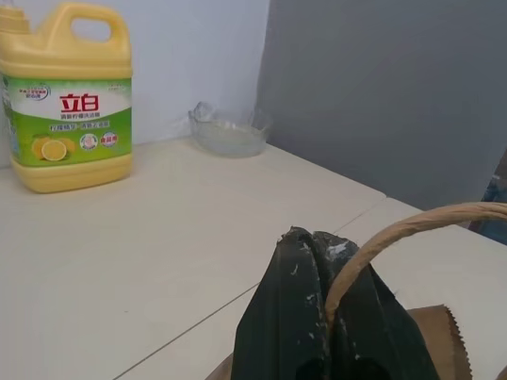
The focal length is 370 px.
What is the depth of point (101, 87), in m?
0.45
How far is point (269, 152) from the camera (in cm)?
77.5
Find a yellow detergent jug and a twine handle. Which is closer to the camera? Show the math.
Yellow detergent jug: at (62, 95), depth ≈ 42.3 cm
Twine handle: at (450, 219), depth ≈ 6.7 cm
Depths: 6.7 < 42.3
Answer: twine handle
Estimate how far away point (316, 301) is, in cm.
6.5
